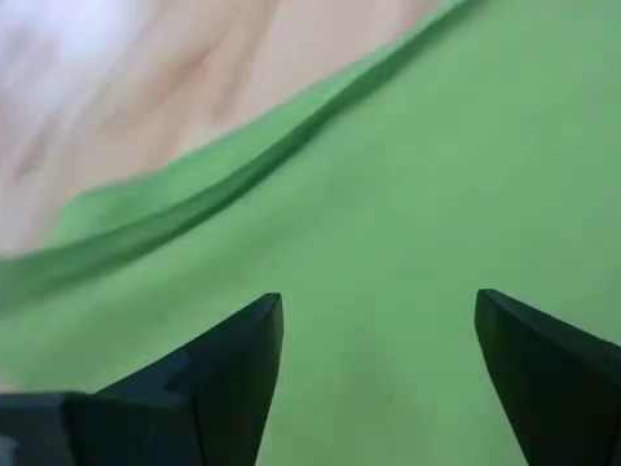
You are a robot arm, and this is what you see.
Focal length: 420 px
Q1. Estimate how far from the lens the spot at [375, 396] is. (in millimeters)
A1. About 147 millimeters.

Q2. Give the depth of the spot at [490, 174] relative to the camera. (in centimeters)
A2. About 16.7 centimeters.

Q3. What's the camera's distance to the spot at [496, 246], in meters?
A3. About 0.156 meters.

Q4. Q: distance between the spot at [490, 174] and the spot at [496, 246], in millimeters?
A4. About 31 millimeters.

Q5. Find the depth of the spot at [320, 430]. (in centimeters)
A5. About 14.8 centimeters.

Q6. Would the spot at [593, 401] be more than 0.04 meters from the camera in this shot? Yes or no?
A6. Yes.

